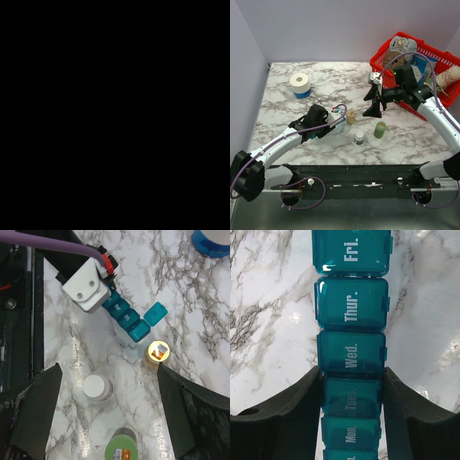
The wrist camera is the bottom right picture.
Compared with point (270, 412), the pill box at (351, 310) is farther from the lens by 0.036 m.
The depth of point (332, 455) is 0.152 m.
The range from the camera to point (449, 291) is 0.178 m.
